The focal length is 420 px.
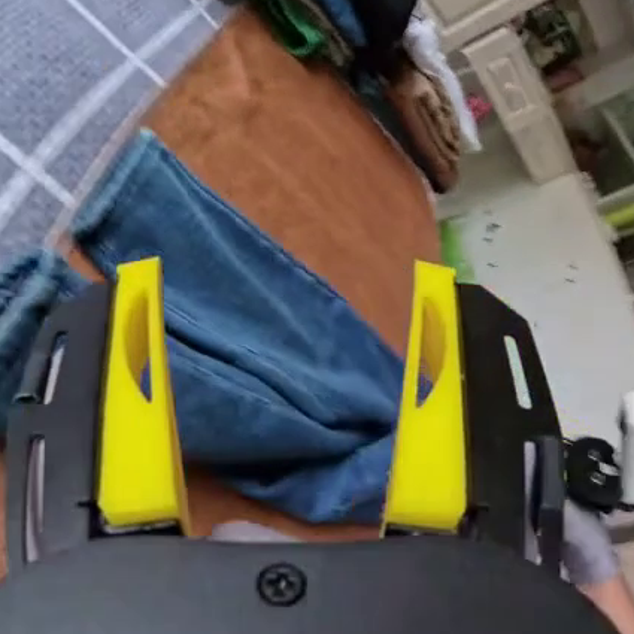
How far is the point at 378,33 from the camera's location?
0.875 m

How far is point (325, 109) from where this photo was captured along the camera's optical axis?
2.958ft

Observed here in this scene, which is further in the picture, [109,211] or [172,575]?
[109,211]

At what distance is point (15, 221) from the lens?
31.3 centimetres

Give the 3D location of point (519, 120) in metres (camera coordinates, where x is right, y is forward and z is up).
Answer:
(1.143, 2.006, 1.048)

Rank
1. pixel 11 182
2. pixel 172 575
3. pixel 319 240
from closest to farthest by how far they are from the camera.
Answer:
pixel 172 575
pixel 11 182
pixel 319 240

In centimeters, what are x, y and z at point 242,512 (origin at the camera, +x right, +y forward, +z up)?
(-7.5, 41.5, -20.6)

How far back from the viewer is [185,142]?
20.66 inches

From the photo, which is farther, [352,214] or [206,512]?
[352,214]

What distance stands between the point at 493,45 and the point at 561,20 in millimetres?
1211

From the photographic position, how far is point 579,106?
244.0 cm

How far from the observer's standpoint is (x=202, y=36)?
61.5 centimetres

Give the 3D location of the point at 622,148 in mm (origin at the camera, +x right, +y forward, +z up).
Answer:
(2143, 2315, 1080)

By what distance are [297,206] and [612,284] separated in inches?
79.90

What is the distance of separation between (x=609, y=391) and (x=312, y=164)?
1843 millimetres

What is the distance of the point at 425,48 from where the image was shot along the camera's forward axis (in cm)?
105.6

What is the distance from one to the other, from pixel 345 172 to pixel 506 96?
157.9 cm

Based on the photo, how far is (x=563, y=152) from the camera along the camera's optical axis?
2.244 meters

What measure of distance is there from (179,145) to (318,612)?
569mm

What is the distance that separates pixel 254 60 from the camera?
720 millimetres

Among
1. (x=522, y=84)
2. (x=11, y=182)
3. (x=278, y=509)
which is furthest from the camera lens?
(x=522, y=84)

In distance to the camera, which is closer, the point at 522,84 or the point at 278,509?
the point at 278,509

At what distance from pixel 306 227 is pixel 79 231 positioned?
414 millimetres
